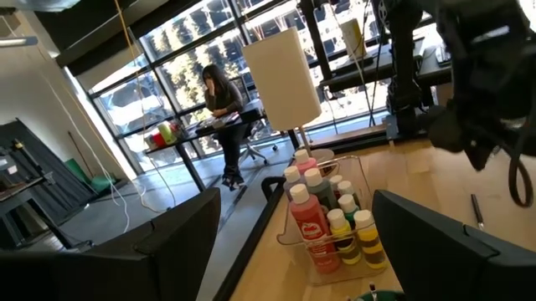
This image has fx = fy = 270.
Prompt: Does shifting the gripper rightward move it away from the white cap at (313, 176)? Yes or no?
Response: no

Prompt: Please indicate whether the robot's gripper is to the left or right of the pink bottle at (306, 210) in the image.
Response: left

